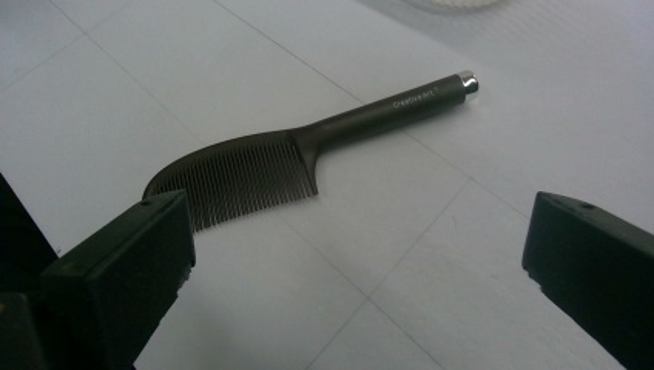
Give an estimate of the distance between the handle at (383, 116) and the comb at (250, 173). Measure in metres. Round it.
0.09 m
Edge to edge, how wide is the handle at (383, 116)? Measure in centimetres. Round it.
2 cm
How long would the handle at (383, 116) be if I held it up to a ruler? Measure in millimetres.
111 mm
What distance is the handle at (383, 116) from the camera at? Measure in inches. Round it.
8 in
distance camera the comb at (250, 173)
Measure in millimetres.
203 mm
